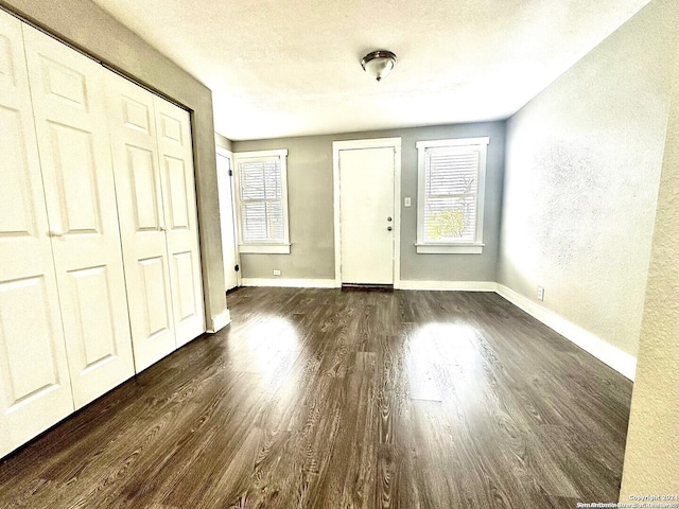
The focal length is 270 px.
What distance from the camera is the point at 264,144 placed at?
4.08 metres

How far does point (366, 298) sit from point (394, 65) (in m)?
2.50

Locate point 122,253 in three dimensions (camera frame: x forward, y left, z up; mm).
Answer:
(1734, 1383, 3)

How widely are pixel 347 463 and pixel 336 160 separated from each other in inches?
140

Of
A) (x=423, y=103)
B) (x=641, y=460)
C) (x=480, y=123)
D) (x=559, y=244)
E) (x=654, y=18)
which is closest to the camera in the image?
(x=641, y=460)

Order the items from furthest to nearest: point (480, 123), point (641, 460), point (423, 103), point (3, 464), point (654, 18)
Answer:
point (480, 123)
point (423, 103)
point (654, 18)
point (3, 464)
point (641, 460)

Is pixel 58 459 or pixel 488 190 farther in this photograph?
pixel 488 190

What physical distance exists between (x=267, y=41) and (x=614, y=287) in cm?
287

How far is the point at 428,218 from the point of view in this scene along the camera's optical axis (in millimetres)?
3797

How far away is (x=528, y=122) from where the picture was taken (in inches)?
115

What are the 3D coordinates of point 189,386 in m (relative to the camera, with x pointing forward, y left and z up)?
(1.72, 0.95, -0.83)

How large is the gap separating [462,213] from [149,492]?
3872mm

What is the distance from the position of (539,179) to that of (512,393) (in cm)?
216

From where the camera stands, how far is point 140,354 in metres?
1.87

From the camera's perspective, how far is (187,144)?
7.43 feet

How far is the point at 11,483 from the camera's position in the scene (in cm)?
109

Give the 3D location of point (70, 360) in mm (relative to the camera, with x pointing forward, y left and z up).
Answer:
(1445, 1428, -561)

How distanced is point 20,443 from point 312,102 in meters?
3.14

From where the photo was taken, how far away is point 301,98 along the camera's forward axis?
2.72 meters

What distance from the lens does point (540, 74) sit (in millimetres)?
2334

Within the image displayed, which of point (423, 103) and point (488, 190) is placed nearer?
point (423, 103)

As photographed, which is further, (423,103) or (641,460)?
(423,103)

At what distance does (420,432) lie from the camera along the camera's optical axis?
1312 millimetres
